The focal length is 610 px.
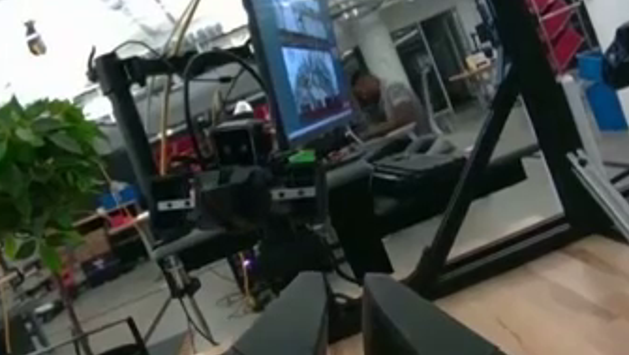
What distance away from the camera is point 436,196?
77.5cm

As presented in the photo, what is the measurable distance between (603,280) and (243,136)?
34.3 cm

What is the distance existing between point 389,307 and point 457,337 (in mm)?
13

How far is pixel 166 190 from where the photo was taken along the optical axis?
60.0cm

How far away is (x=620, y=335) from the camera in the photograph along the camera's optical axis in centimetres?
42.4

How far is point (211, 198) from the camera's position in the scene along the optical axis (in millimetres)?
571

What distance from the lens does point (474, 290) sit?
1.897 feet

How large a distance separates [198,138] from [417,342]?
1.827ft

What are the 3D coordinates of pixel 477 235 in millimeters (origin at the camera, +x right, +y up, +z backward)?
(180, -65, -679)

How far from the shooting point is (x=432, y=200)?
77.4cm

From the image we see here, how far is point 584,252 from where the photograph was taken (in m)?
0.554

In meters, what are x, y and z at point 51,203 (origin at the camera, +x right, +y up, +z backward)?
(-0.289, -0.029, -0.654)

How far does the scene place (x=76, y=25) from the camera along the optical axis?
4247mm

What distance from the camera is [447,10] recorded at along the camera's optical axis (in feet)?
14.183

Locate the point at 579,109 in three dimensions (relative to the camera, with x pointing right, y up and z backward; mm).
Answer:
(279, 71, -655)
